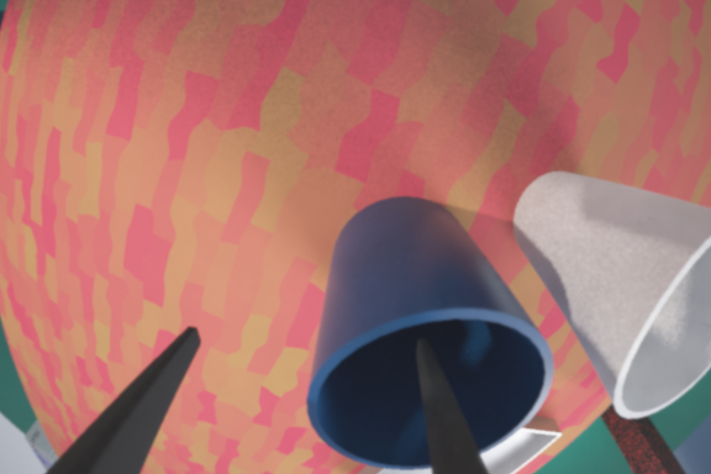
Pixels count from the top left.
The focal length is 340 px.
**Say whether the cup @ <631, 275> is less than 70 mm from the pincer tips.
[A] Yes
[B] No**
B

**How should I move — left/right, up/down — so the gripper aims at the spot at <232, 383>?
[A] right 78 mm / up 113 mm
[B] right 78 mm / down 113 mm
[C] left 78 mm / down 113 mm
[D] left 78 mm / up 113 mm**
C

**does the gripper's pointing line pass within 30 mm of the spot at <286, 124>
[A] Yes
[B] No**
B

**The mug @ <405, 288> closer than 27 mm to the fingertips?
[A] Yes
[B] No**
B

